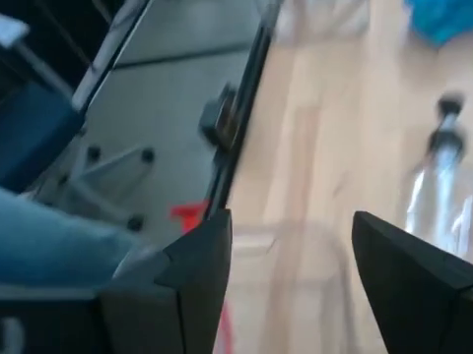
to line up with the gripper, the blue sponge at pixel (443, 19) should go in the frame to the left.
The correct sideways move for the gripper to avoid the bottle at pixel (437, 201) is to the left.
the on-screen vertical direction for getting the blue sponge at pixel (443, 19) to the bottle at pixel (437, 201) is down
